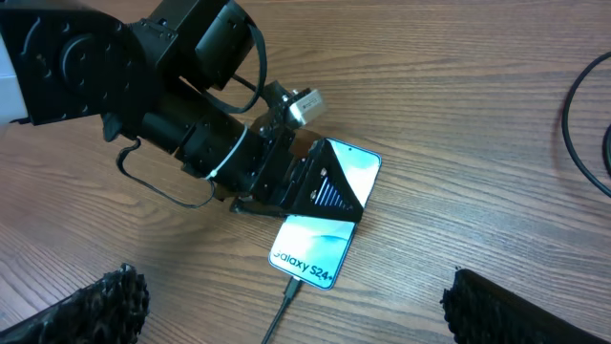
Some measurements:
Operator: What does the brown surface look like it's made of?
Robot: It looks like wood or a wood-grain laminate.
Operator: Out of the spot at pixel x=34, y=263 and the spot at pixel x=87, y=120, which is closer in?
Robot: Pretty sure it's the spot at pixel x=34, y=263.
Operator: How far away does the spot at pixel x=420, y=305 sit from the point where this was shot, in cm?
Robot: About 29.4 cm from the camera.
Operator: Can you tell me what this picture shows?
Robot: A black robotic hand or gripper reaches over a phone-like device with a lit, pale blue screen and a cable plugged into it, lying on a brown wood-grain surface.
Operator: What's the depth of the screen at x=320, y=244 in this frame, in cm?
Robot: That's 33.9 cm.
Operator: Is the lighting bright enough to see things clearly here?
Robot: Yes, bright and clear.
